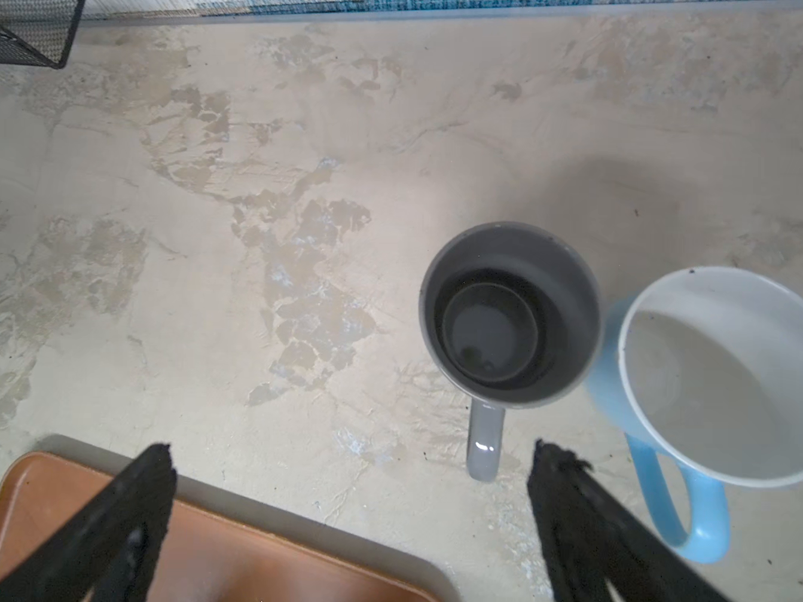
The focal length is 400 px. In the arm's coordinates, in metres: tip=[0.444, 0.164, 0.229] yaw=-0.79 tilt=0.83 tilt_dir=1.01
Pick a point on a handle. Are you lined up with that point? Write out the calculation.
Handle: at (485, 431)
Going straight down, the gripper lands at: (421, 419)
Offset right in the image ≈ 0.037 m
Offset up in the image ≈ 0.001 m
Image right, in the arm's axes = (cos(yaw), sin(yaw)) = (cos(-0.79), sin(-0.79)) = (0.704, -0.710)
Image up, in the arm's axes = (-sin(yaw), cos(yaw)) = (0.710, 0.704)
Move = offset right × image right + offset up × image up = 0.037 × (0.704, -0.710) + 0.001 × (0.710, 0.704) = (0.027, -0.026) m
New position = tip + move = (0.444, 0.164) + (0.027, -0.026) = (0.471, 0.138) m
Distance to move = √(0.027² + (-0.026)²) = 0.037 m
Lined up (within 0.02 m)? 0.037 ≥ 0.02, so no
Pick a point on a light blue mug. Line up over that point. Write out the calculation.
Light blue mug: at (684, 384)
Going straight down, the gripper lands at: (421, 419)
Offset right in the image ≈ 0.165 m
Offset up in the image ≈ 0.021 m
Image right, in the arm's axes = (cos(yaw), sin(yaw)) = (cos(-0.79), sin(-0.79)) = (0.704, -0.710)
Image up, in the arm's axes = (-sin(yaw), cos(yaw)) = (0.710, 0.704)
Move = offset right × image right + offset up × image up = 0.165 × (0.704, -0.710) + 0.021 × (0.710, 0.704) = (0.131, -0.102) m
New position = tip + move = (0.444, 0.164) + (0.131, -0.102) = (0.575, 0.062) m
Distance to move = √(0.131² + (-0.102)²) = 0.166 m
Lined up to begin with (within 0.02 m)? 0.166 ≥ 0.02, so no
